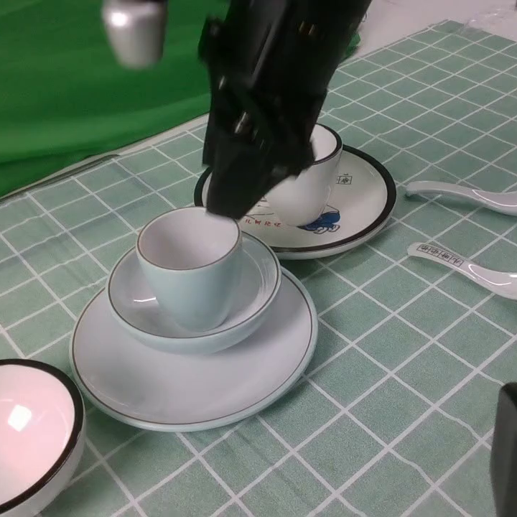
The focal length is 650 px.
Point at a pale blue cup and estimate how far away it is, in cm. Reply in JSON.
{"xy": [188, 245], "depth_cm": 47.3}
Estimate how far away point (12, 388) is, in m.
0.413
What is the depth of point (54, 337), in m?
0.503
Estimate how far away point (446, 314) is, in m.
0.514
